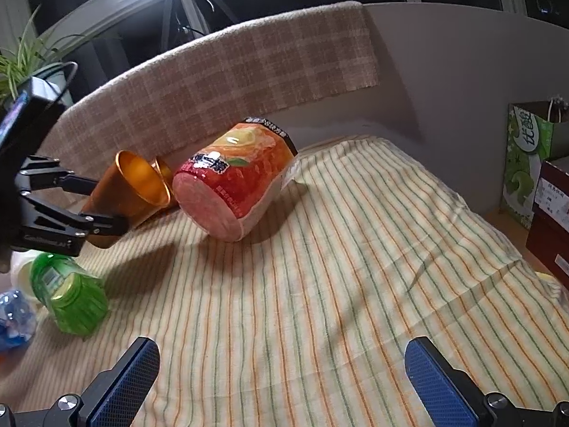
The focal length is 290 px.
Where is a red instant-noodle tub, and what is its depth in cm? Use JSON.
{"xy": [230, 180], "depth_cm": 21.3}
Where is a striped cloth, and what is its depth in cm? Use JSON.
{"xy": [335, 294], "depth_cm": 18.3}
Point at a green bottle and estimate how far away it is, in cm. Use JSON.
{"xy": [68, 290], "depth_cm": 20.3}
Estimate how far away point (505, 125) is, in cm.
40.9
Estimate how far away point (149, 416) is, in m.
0.15
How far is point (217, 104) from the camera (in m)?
0.33
